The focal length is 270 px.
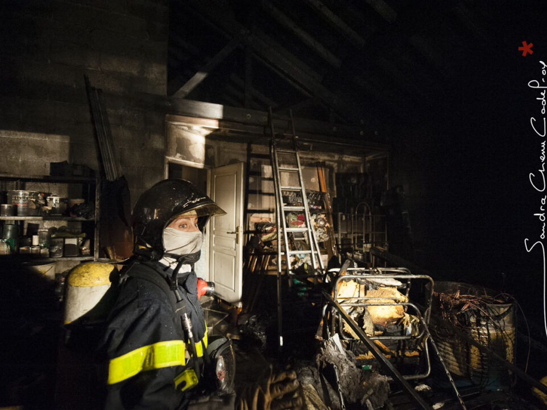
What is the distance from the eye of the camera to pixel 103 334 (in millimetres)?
1190

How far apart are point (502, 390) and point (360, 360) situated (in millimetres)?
1462

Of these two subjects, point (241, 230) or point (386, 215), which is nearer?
point (241, 230)

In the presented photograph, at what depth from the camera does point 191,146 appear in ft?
16.6

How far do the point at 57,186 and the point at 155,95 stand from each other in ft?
6.53

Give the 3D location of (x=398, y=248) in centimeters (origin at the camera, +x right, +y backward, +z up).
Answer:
(277, -610, -98)

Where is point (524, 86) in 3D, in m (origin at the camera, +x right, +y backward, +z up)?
(3.58, -3.99, 1.69)

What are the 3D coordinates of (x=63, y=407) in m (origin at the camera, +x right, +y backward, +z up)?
(-1.18, -1.45, -1.14)

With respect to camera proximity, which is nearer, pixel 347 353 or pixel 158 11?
pixel 347 353

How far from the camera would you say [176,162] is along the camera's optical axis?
4693mm

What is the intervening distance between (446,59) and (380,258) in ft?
13.2

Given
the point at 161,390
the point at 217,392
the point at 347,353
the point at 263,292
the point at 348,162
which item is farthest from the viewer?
the point at 348,162

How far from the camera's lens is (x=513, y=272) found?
4.09 m

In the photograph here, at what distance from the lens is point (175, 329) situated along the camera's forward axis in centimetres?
135

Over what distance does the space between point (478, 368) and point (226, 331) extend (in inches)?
125

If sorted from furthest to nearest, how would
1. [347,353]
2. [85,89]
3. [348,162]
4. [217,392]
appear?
[348,162] > [85,89] > [347,353] > [217,392]

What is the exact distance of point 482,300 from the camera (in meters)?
3.15

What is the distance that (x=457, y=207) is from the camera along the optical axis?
4.96 m

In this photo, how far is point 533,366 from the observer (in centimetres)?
354

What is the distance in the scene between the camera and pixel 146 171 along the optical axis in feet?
13.7

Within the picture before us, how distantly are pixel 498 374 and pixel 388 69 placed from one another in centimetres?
475

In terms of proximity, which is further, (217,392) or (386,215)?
(386,215)

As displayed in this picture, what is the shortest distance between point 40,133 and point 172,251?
11.5 ft
